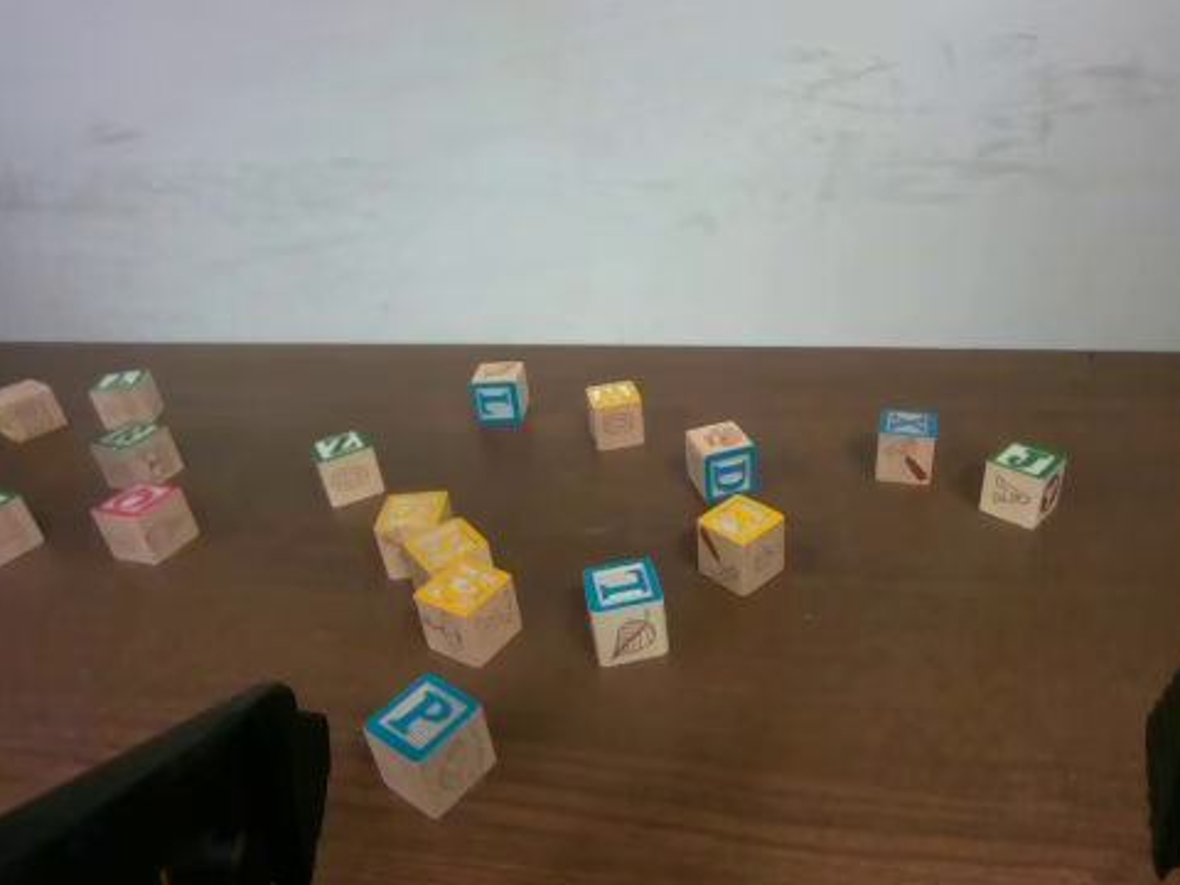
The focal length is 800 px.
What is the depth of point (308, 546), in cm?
42.2
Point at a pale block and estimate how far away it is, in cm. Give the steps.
Pixel: (426, 736)
Opposite edges: (387, 781), (479, 707)
Apparent size = √((479 − 387)² + (781 − 707)²) = 118 px
Physical size ≈ 4.1 cm
Depth = focal length × physical size / apparent size = 800 × 4.1 / 118 = 27.8 cm
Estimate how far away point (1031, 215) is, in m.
0.55
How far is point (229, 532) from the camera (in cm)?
43.7
